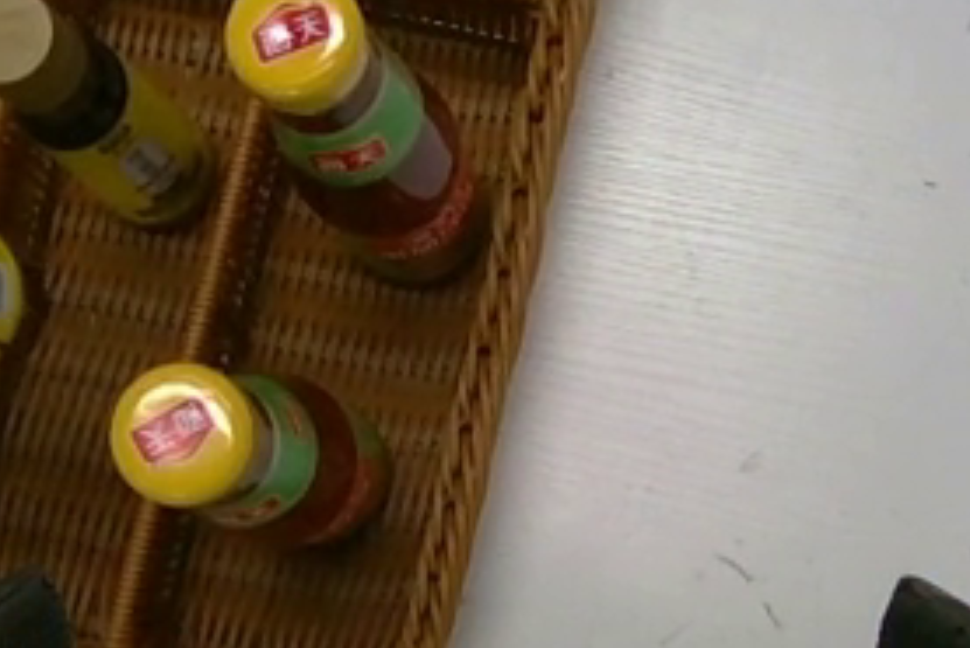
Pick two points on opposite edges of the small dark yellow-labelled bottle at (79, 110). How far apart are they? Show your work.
Real span ≈ 3.4 cm
Opposite edges: (45, 148), (123, 63)
Span in the image = √((123 - 45)² + (148 - 63)²) = 115 px
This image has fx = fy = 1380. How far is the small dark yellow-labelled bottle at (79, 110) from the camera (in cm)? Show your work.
Distance = focal length × real span / span in the image = 1380 × 3.4 / 115 = 40.8 cm
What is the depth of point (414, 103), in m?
0.376
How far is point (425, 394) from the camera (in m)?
0.508
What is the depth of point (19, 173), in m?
0.488
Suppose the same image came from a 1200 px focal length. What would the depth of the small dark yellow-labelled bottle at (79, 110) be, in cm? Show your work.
Distance = focal length × real span / span in the image = 1200 × 3.4 / 115 = 35.5 cm
